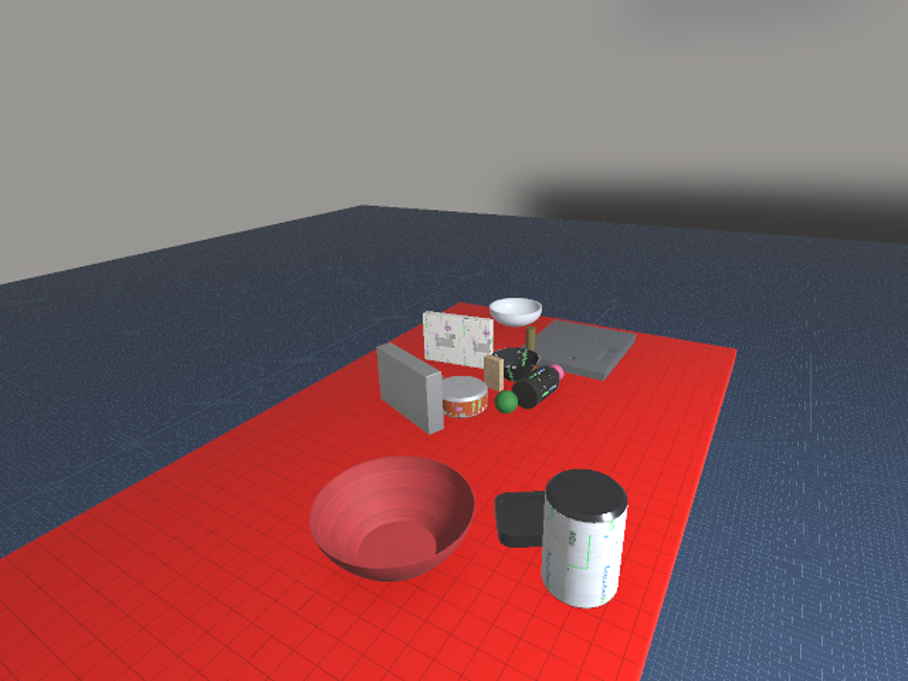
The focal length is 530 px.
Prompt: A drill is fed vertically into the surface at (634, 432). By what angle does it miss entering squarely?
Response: About 0°

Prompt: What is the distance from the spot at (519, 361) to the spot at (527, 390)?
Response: About 152 mm

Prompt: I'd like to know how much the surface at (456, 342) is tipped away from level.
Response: About 90°

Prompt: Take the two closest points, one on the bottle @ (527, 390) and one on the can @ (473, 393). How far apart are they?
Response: About 38 mm

